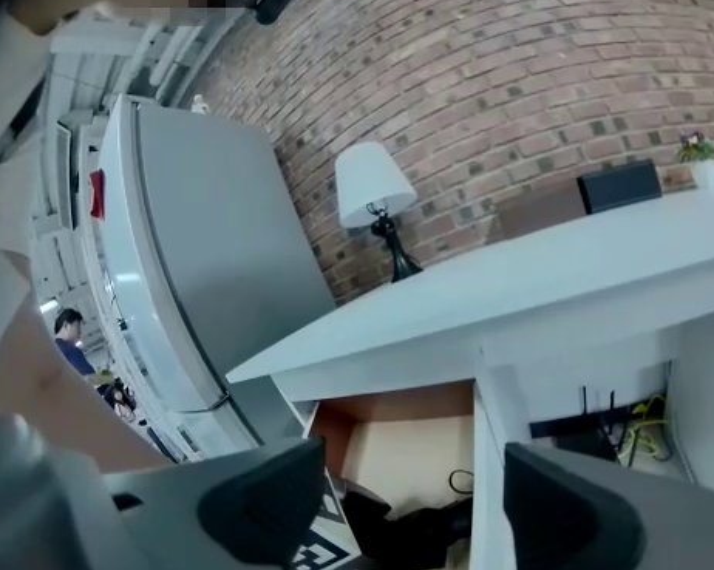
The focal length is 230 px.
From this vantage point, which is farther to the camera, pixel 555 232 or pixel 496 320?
pixel 555 232

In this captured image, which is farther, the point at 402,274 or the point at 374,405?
the point at 402,274

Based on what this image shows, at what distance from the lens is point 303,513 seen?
5.8cm

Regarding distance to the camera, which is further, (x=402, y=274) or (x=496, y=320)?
(x=402, y=274)

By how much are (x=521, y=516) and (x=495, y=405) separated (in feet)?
0.558

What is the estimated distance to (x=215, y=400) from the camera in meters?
0.437

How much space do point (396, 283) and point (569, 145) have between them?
0.626 metres

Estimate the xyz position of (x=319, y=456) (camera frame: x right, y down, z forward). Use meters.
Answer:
(-0.018, 0.065, 0.076)

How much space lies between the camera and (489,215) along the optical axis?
604 mm

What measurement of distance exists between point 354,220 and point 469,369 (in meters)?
0.539

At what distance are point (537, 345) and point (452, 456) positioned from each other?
8.83 inches

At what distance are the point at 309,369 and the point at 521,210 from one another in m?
0.546

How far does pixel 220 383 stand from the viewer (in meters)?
0.462

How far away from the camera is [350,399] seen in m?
0.384

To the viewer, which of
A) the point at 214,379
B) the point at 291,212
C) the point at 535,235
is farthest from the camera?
the point at 291,212

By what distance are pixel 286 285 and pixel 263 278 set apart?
0.080m

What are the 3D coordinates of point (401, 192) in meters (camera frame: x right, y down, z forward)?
(0.098, -0.224, 0.545)

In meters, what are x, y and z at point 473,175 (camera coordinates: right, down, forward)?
(0.319, -0.330, 0.603)

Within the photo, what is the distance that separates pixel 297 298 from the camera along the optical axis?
74.2 centimetres

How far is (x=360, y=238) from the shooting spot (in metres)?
0.840

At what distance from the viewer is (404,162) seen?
70.1cm

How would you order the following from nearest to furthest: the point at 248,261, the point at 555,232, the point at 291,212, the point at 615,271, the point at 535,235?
1. the point at 615,271
2. the point at 555,232
3. the point at 535,235
4. the point at 248,261
5. the point at 291,212

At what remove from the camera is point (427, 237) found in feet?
2.347
